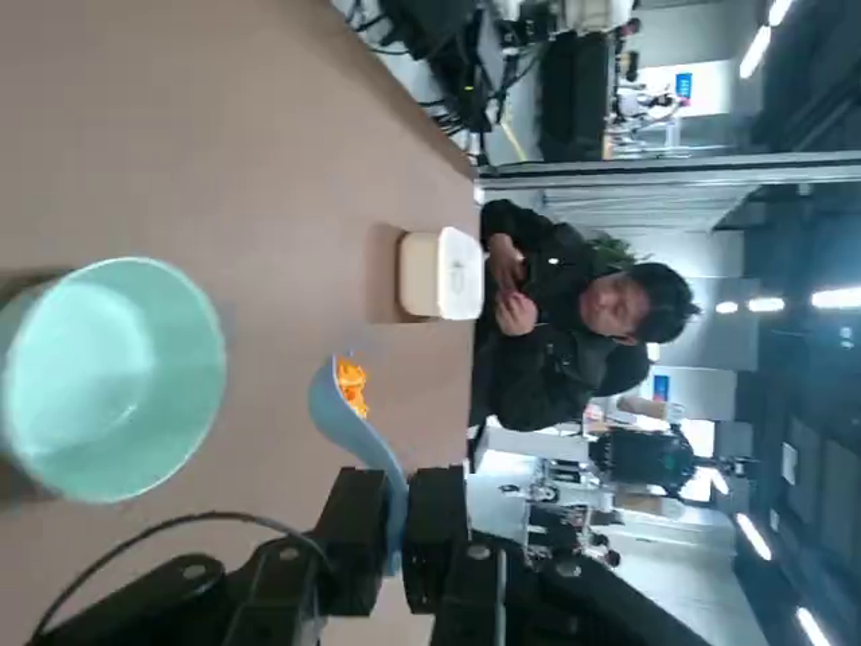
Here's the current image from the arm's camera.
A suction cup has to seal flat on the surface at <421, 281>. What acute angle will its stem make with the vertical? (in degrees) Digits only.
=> 81
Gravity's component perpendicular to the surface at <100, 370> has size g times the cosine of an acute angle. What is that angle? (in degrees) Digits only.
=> 0
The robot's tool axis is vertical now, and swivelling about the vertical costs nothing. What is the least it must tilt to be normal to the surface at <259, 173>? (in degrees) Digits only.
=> 0
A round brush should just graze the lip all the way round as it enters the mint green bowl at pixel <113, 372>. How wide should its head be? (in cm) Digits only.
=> 11.3
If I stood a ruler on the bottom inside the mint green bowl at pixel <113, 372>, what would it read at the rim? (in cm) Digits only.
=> 4.3
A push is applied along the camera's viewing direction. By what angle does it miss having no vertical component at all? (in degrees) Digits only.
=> 20
